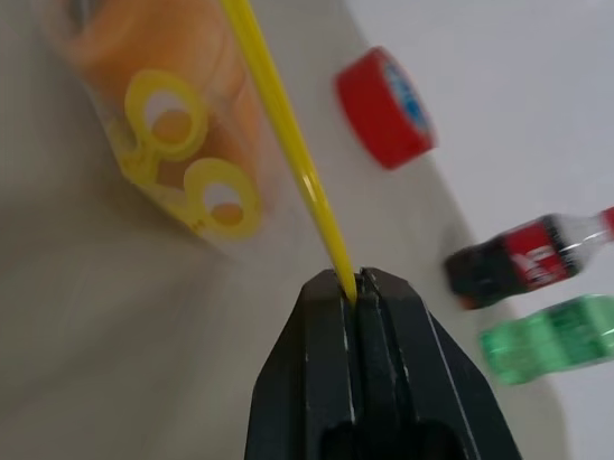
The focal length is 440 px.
* **estimated depth of pixel <396, 360>:** 6 centimetres
* **how much farther pixel <528, 227> is than pixel <414, 310>:** 30 centimetres
* **pixel <178, 159> camera depth:** 14 centimetres
* **pixel <540, 354> z-depth:** 38 centimetres
* **real distance pixel <396, 360> to pixel <414, 310>:** 1 centimetre
* **nearer the camera, pixel <383, 97> or pixel <426, 341>:** Pixel <426, 341>
